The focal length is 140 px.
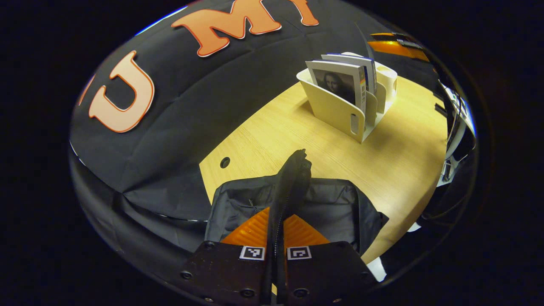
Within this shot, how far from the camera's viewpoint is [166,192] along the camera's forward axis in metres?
0.615

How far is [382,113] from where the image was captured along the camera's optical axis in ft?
1.195

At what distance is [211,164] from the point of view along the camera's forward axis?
0.620 m

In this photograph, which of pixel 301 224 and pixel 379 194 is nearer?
pixel 301 224

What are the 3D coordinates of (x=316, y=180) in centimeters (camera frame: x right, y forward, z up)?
(11.5, 32.4, -7.0)

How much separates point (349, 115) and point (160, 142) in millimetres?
714

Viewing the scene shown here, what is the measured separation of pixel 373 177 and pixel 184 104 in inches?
27.68

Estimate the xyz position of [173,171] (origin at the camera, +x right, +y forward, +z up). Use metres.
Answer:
(-0.514, 0.580, -0.088)

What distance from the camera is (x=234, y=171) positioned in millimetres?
524

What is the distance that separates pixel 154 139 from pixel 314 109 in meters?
0.666

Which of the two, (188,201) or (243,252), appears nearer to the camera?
(243,252)

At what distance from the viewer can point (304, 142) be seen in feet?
1.498

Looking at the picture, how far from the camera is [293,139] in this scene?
48.4 cm

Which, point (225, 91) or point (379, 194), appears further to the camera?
point (225, 91)

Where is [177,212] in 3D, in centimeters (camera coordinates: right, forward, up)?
(-63.3, 68.7, -43.4)

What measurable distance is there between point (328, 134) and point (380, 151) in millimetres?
189

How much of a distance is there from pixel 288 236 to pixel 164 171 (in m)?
0.728

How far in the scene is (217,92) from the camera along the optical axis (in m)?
0.470

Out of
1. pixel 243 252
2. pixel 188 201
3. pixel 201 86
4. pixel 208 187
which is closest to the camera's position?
pixel 243 252

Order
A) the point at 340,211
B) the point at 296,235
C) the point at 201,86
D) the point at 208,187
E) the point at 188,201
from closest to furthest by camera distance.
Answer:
1. the point at 296,235
2. the point at 340,211
3. the point at 201,86
4. the point at 208,187
5. the point at 188,201

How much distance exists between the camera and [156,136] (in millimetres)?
417

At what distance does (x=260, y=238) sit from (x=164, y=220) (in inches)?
31.96

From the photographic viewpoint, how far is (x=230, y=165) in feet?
1.810
